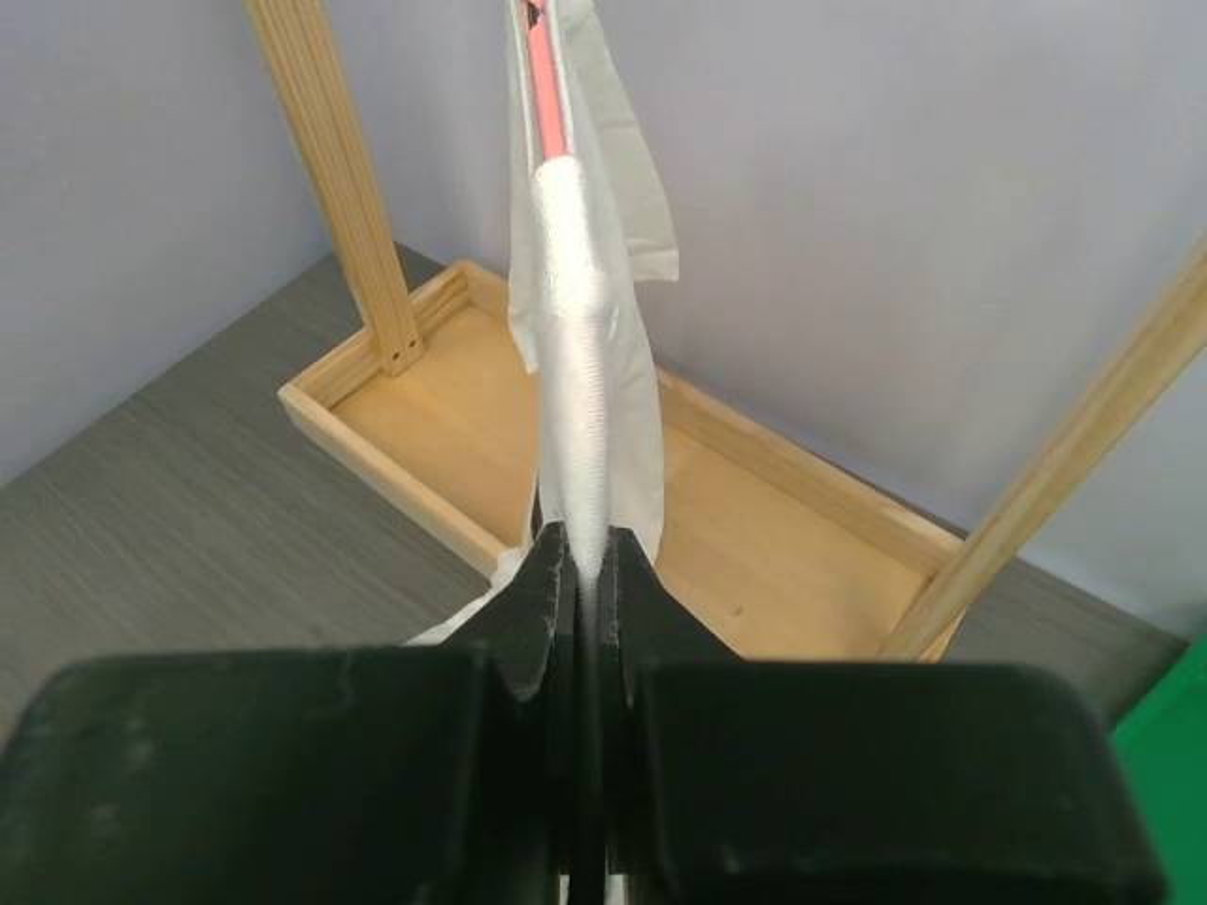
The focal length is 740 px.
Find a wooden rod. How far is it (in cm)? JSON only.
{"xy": [336, 189], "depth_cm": 56.1}
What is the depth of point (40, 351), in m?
0.659
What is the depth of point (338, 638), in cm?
57.8
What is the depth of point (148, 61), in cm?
62.6
